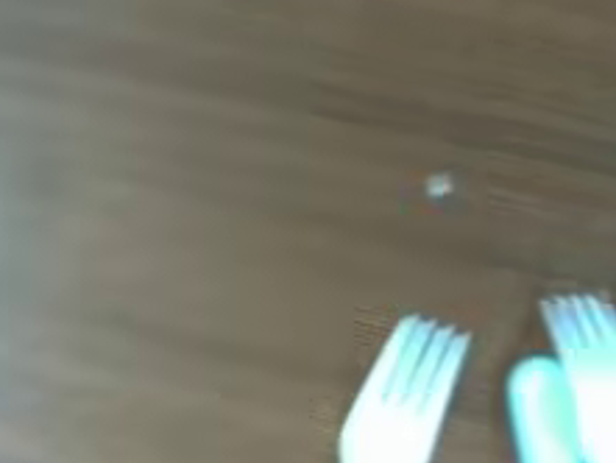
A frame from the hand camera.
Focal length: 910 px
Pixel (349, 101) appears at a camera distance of 33 cm.
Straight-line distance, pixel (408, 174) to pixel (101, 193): 11 cm.
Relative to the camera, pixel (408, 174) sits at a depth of 32 cm.
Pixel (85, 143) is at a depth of 31 cm.
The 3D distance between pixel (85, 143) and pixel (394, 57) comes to 12 cm.
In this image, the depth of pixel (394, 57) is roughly 33 cm.
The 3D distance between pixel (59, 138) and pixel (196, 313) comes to 8 cm.
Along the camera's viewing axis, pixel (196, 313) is 30 cm out.
